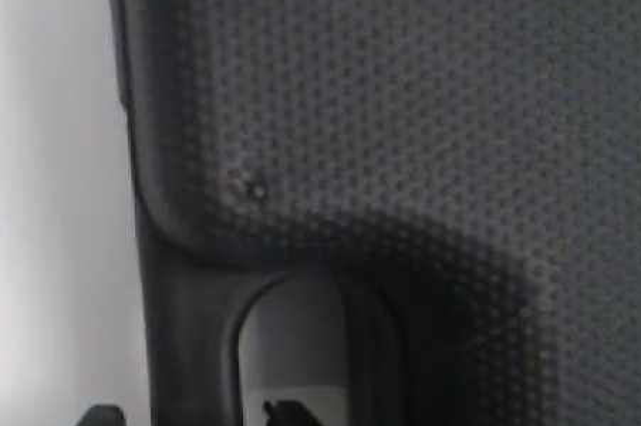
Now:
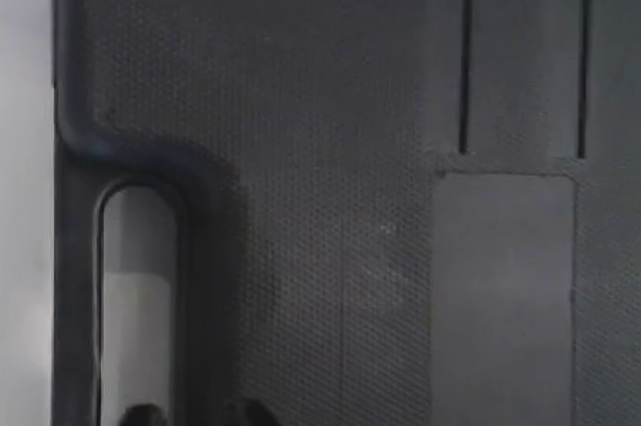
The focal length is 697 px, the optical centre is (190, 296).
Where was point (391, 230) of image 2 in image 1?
out of view
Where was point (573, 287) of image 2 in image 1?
out of view
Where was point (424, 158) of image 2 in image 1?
out of view
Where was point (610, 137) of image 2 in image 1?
out of view
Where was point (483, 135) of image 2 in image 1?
out of view
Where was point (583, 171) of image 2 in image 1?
out of view
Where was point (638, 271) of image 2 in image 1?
out of view
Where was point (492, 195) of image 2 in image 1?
out of view
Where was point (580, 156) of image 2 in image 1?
out of view
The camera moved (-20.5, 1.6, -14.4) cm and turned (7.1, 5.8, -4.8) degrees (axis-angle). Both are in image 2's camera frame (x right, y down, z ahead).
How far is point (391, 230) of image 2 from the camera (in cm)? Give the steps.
In image 1: out of view, so can't triangulate
Depth: about 19.5 cm
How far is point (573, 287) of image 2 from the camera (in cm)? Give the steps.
In image 1: out of view, so can't triangulate
Depth: about 20.7 cm
